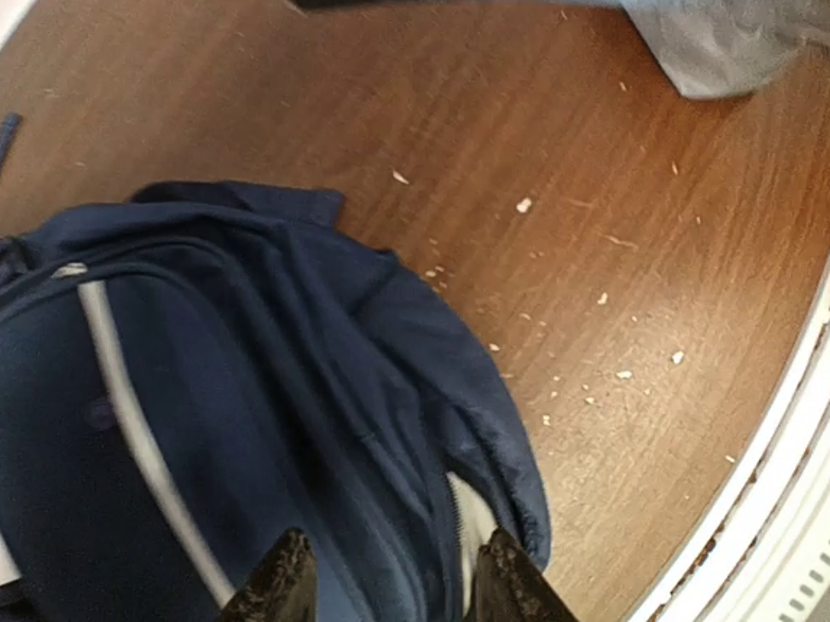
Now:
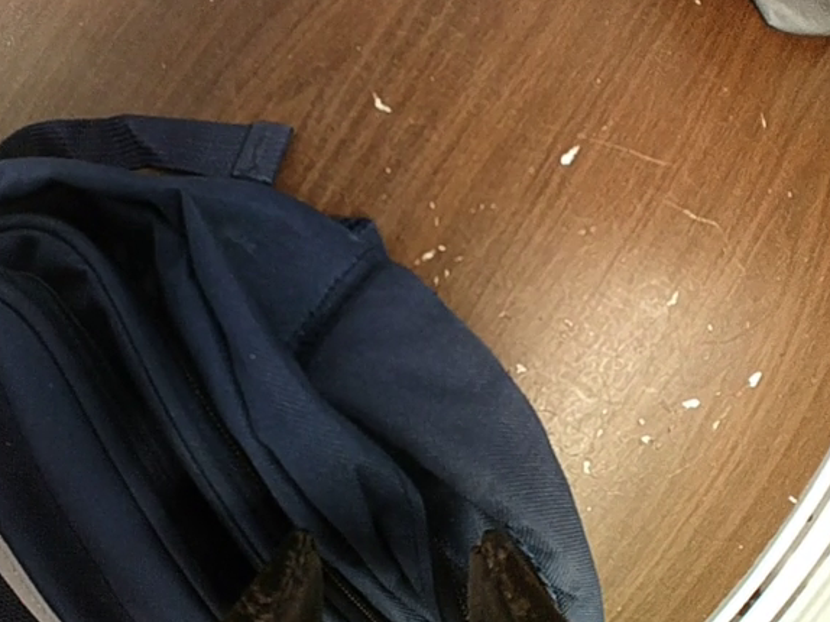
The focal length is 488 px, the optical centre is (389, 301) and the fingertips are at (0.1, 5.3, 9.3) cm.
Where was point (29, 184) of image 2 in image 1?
[186, 216]
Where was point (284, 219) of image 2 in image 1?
[339, 246]
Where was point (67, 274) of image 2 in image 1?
[207, 270]
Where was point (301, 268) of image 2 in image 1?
[350, 273]
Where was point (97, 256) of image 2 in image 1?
[230, 259]
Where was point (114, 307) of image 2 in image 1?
[242, 287]
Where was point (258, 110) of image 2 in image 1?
[318, 180]
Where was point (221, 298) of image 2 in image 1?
[310, 284]
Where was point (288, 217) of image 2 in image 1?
[341, 245]
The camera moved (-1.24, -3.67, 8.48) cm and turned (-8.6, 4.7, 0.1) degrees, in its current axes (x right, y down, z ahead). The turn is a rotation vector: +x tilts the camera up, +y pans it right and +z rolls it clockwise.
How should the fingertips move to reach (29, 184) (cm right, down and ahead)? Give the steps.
In image 1: (186, 216)
Lens distortion: too large to triangulate
Depth by eye ≈ 11.1 cm
Right of the camera ≈ -10.3 cm
Down from the camera ≈ -3.4 cm
From the fingertips = (right, down, depth) − fingertips = (-10.3, -3.4, 11.1) − (0.1, 5.3, 9.3) = (-10.4, -8.7, 1.8) cm
Between the fingers? no
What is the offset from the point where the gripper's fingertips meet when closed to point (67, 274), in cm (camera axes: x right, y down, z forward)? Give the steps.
In image 1: (207, 270)
Lens distortion: too large to triangulate
Depth by eye ≈ 11.2 cm
Right of the camera ≈ -8.7 cm
Down from the camera ≈ -0.7 cm
From the fingertips = (right, down, depth) − fingertips = (-8.7, -0.7, 11.2) − (0.1, 5.3, 9.3) = (-8.8, -6.0, 1.9) cm
Between the fingers? no
